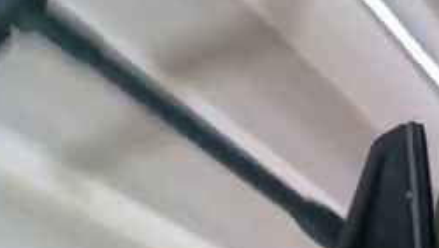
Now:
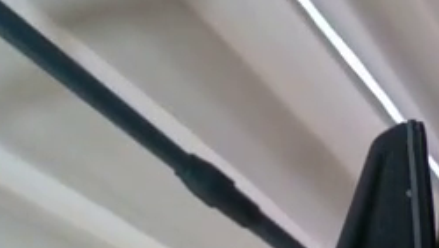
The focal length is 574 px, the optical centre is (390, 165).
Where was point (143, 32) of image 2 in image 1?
[242, 71]
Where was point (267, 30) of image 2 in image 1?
[361, 58]
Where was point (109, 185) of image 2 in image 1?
[212, 221]
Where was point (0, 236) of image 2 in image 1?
out of view
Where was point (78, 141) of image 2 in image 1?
[182, 180]
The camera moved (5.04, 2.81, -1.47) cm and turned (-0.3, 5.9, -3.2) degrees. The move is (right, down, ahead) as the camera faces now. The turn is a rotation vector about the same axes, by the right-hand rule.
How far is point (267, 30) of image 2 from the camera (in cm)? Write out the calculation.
Same point in image 1: (361, 58)
Lens distortion: small
With the camera's turn undone = (361, 58) rotated by (0.3, -5.9, 3.2) degrees = (307, 51)
Shift in x = 307 − 267 = 40 px
Pixels from centre = 307 − 390 = -83 px
Depth = (focal length × move right − pixels from centre × move ahead) / shift = (574 × 5.04 − (-83) × (-1.47)) / 40 = (2892.96 − 122.01) / 40 = 2770.95 / 40 = 69.3 cm
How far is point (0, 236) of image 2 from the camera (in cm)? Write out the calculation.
Same point in image 1: out of view, so can't triangulate
Depth ≈ 74.7 cm
